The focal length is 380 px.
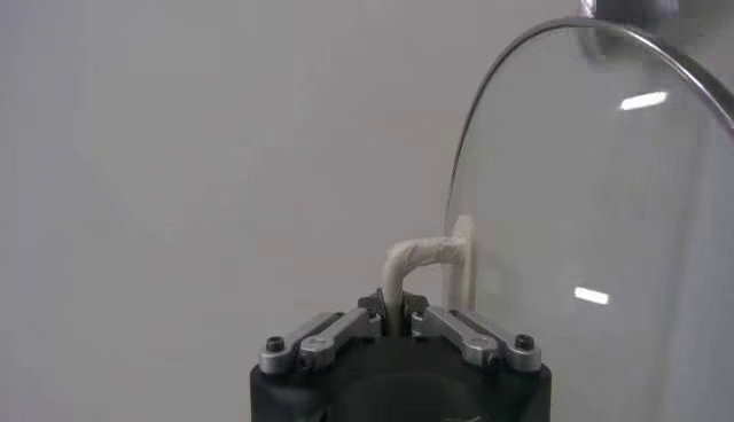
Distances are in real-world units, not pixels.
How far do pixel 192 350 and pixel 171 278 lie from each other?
0.122 meters

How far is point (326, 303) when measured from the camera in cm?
58.1

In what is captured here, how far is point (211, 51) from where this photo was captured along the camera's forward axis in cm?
61.4

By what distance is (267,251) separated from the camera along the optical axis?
0.595 meters

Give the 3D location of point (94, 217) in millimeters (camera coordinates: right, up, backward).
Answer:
(-460, 0, -634)

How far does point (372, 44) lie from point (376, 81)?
0.060 m

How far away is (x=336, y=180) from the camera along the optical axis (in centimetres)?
58.2

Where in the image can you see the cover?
[598, 217]

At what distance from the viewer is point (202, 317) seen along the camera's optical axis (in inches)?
24.04

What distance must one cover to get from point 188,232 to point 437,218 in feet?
1.309

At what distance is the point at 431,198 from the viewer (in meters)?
0.561

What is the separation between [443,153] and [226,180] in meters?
0.343

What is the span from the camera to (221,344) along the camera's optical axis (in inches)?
23.84

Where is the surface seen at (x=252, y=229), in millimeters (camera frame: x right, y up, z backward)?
(-181, -20, -599)

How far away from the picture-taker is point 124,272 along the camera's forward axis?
0.627m
